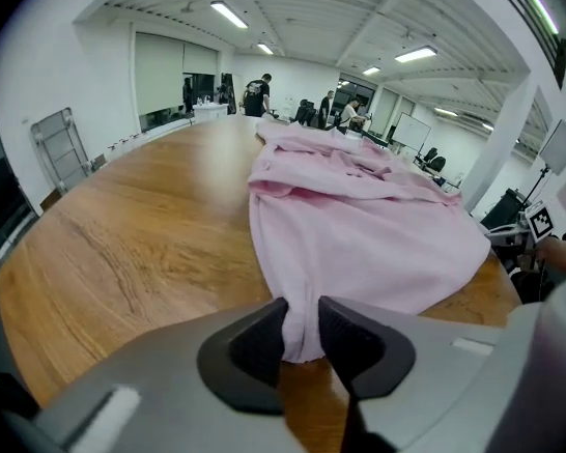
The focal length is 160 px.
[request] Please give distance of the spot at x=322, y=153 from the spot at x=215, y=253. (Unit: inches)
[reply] 13.0in
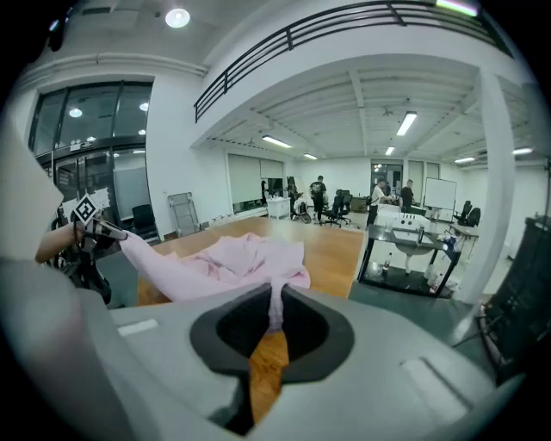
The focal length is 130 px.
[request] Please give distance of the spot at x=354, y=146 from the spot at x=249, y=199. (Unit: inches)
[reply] 184.9in
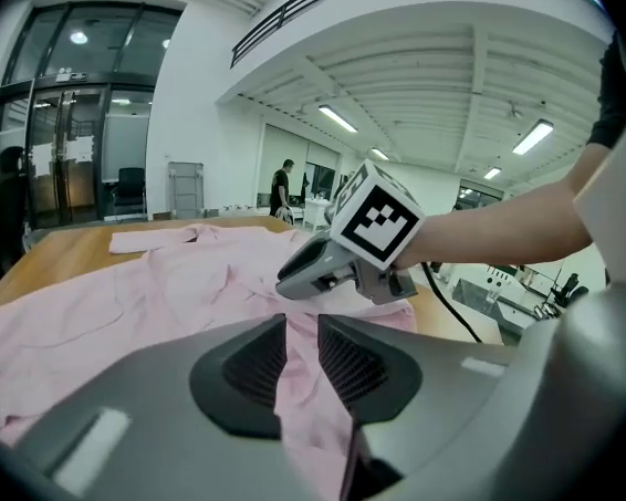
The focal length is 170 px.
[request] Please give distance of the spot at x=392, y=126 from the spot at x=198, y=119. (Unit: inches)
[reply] 158.5in
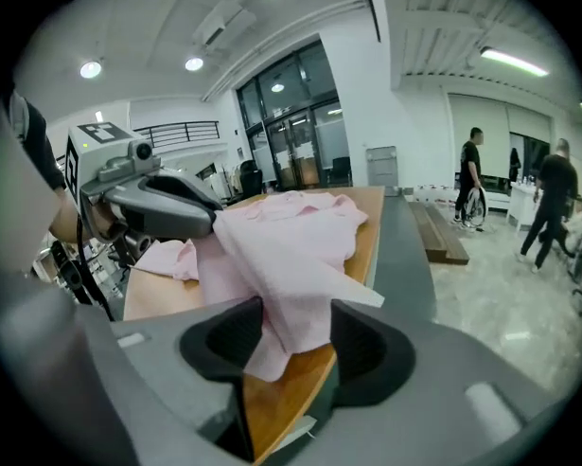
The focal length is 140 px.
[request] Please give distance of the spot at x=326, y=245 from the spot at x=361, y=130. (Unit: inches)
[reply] 145.0in
